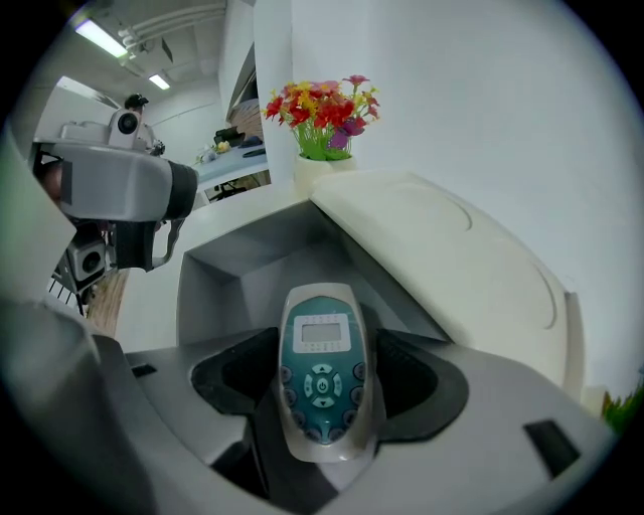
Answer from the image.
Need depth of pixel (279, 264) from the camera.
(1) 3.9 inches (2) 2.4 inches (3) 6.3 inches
(3) 6.3 inches
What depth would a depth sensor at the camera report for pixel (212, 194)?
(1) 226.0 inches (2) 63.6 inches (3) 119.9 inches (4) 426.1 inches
(2) 63.6 inches
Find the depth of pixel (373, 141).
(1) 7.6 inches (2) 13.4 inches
(2) 13.4 inches
